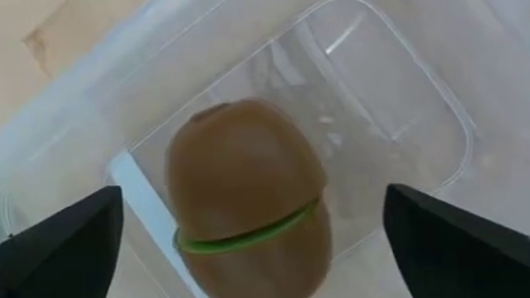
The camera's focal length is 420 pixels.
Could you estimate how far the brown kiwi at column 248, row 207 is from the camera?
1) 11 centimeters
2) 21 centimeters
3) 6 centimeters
1

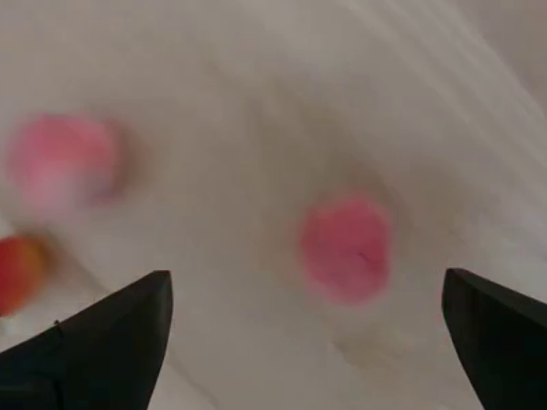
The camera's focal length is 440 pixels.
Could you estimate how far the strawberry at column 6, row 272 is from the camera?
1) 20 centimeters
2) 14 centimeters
2

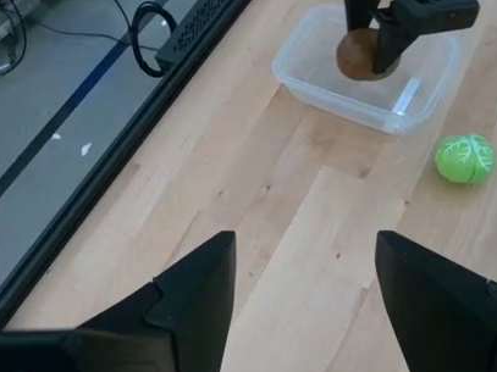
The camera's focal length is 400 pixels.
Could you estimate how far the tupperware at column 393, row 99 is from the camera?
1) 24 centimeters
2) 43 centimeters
2

